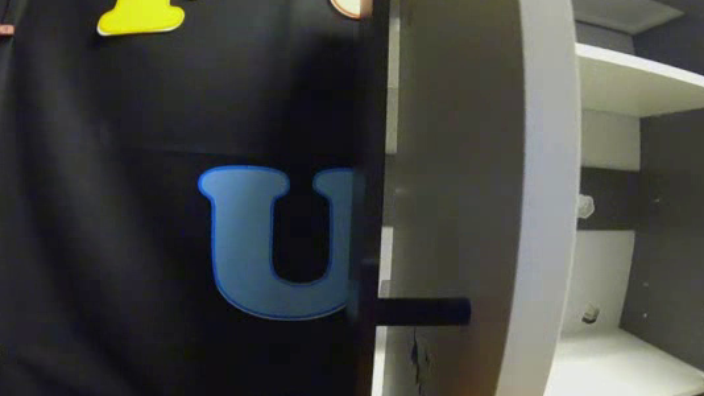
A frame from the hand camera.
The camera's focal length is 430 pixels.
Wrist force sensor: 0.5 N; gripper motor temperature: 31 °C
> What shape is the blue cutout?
Like the letter U
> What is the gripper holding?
Nothing that can be seen
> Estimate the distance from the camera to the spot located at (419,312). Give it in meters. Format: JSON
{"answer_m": 0.121}
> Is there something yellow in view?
Yes, there is a yellow shape at the top left.
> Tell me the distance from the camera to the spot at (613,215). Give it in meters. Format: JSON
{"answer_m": 0.678}
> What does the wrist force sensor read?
The wrist force sensor reads 0.5 N.
